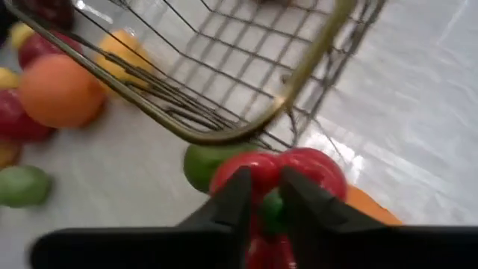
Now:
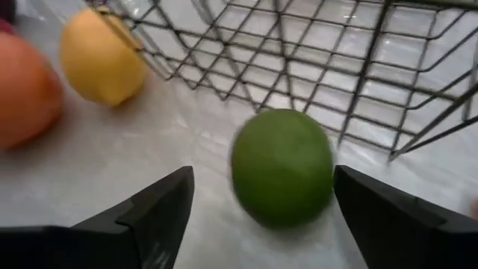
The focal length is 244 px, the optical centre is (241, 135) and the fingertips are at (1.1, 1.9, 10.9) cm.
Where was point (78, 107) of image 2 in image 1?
[113, 98]
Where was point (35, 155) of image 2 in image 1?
[93, 130]
